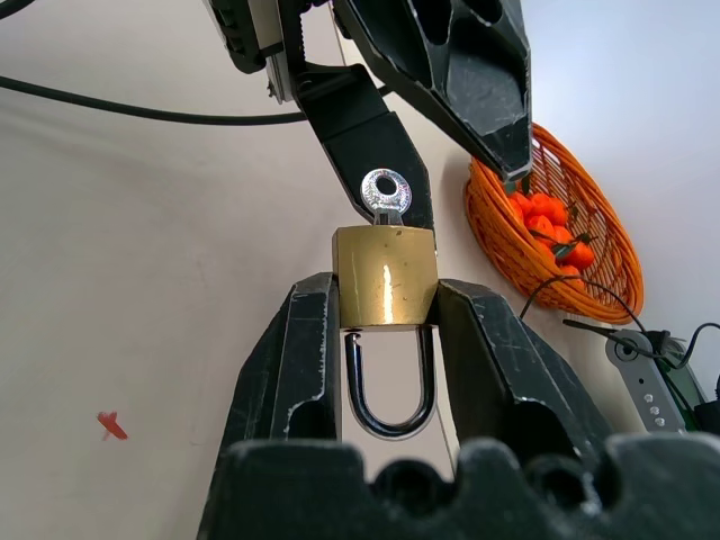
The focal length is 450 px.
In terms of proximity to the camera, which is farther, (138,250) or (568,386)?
(138,250)

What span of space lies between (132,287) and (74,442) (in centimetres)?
7.8

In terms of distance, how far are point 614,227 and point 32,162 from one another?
60.9cm

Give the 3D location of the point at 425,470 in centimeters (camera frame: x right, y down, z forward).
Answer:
(0.9, 2.8, 6.0)

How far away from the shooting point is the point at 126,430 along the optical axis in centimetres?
19.7

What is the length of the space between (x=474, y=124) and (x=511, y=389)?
4.5 centimetres

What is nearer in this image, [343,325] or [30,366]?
[343,325]

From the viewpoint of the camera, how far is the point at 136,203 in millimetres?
253

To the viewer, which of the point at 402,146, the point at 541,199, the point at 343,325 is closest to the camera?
the point at 343,325

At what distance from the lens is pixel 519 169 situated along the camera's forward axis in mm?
77

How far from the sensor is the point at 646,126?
1.995ft

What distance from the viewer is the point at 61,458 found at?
178 millimetres

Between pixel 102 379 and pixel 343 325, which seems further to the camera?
pixel 102 379

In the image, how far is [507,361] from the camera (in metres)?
0.068

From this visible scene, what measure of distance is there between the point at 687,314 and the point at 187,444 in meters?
0.578

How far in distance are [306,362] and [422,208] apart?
69 millimetres

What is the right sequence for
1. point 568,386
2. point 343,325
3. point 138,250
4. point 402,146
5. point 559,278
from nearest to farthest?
1. point 568,386
2. point 343,325
3. point 402,146
4. point 138,250
5. point 559,278

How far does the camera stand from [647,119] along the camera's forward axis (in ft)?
1.998

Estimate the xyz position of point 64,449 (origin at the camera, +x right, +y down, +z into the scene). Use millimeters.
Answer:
(-120, 75, 179)

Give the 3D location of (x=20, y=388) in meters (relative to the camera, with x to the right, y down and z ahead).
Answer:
(-0.138, 0.050, 0.180)

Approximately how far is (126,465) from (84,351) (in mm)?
54

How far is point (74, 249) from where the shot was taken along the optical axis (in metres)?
0.220

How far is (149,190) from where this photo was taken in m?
0.262
